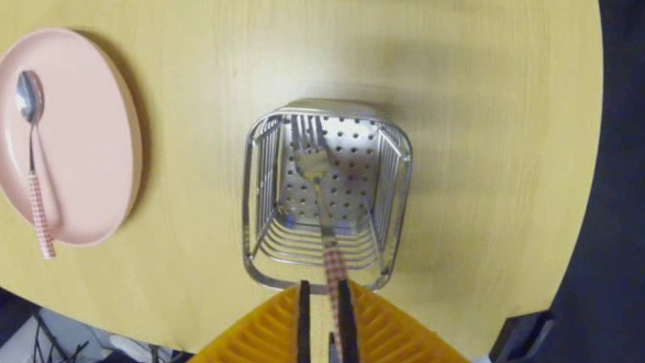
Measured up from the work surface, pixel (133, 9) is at 0 mm.
